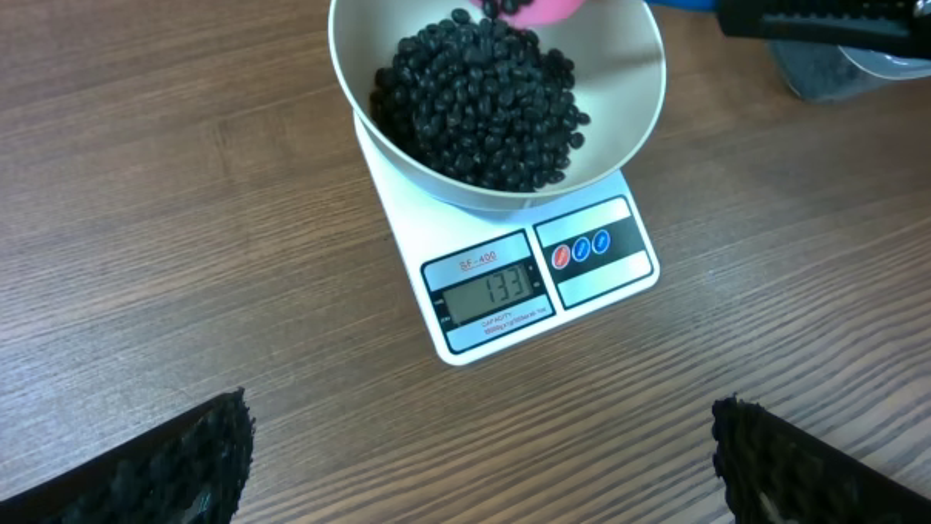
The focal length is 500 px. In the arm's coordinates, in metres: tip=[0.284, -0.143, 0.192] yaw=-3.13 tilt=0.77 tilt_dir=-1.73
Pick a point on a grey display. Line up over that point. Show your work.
Grey display: at (501, 287)
Where the gripper would land: (432, 409)
Gap right in the image ≈ 0.036 m
Gap up in the image ≈ 0.069 m
Image right, in the arm's axes = (cos(yaw), sin(yaw)) = (cos(-3.13), sin(-3.13)) = (-1.000, -0.012)
Image up, in the arm's axes = (-sin(yaw), cos(yaw)) = (0.012, -1.000)
Move = gap right × image right + gap up × image up = 0.036 × (-1.000, -0.012) + 0.069 × (0.012, -1.000) = (-0.035, -0.069) m
Goal = tip + move = (0.284, -0.143) + (-0.035, -0.069) = (0.249, -0.212) m
Length of the move = √((-0.035)² + (-0.069)²) = 0.077 m
Lined up already (within 0.02 m)? 0.077 ≥ 0.02, so no
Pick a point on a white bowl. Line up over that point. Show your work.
White bowl: at (389, 0)
Where the gripper would land: (432, 409)
Gap right in the image ≈ -0.038 m
Gap up in the image ≈ 0.213 m
Image right, in the arm's axes = (cos(yaw), sin(yaw)) = (cos(-3.13), sin(-3.13)) = (-1.000, -0.012)
Image up, in the arm's axes = (-sin(yaw), cos(yaw)) = (0.012, -1.000)
Move = gap right × image right + gap up × image up = -0.038 × (-1.000, -0.012) + 0.213 × (0.012, -1.000) = (0.041, -0.213) m
Goal = tip + move = (0.284, -0.143) + (0.041, -0.213) = (0.325, -0.356) m
Length of the move = √(0.041² + (-0.213)²) = 0.217 m
Lined up already (within 0.02 m)? 0.217 ≥ 0.02, so no
